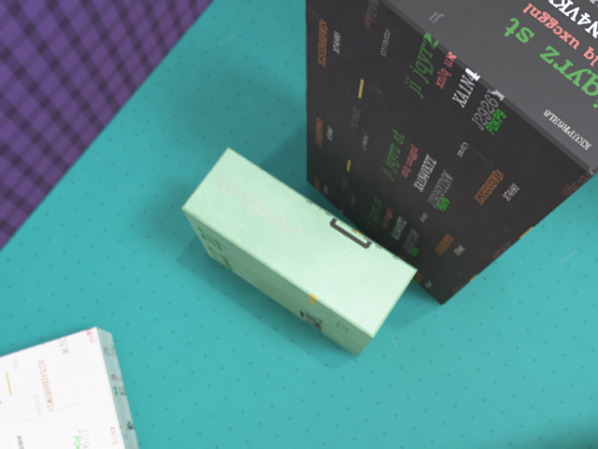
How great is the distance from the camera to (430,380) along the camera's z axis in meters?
0.30

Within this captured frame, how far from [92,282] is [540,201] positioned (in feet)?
0.71

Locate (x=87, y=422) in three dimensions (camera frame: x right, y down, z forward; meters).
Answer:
(-0.085, 0.079, 0.273)

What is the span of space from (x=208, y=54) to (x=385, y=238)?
0.440 ft

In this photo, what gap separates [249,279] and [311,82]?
0.10 meters

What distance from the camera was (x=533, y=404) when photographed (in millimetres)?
297

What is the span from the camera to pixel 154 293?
313 mm

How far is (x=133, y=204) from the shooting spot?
0.33 metres

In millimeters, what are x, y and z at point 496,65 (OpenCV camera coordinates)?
(44, -35, 152)

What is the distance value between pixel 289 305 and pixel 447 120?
0.14 meters

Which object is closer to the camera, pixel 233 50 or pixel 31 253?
pixel 31 253

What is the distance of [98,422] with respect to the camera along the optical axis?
0.27m

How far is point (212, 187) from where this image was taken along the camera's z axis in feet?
0.81

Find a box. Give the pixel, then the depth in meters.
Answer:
[296, 252], 0.240 meters

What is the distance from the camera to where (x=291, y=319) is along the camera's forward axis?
1.013ft

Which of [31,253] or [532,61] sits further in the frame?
[31,253]

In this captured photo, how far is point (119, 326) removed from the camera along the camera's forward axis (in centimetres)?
30.9

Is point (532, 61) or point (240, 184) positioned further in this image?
point (240, 184)
